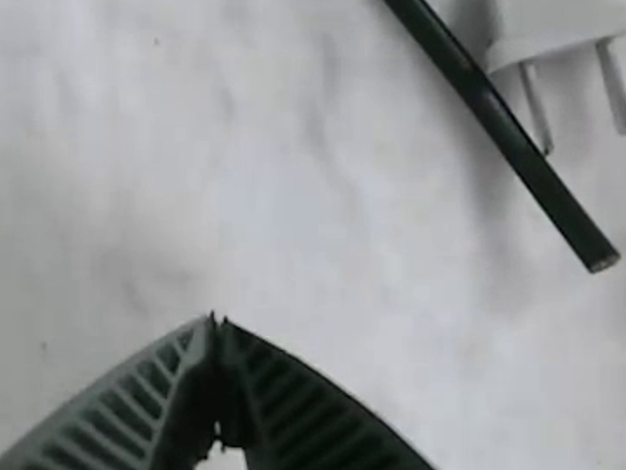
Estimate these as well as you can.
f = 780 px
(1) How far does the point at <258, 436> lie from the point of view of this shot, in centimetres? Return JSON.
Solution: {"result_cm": 10.4}
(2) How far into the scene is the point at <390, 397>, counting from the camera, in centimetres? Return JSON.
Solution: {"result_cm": 14.6}
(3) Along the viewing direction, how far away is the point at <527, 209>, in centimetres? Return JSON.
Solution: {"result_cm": 13.8}
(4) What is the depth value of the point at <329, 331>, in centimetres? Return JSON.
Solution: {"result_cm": 14.5}
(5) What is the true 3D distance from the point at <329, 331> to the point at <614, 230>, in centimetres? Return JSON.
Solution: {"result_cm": 5.2}
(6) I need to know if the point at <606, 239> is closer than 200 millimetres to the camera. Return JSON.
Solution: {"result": true}
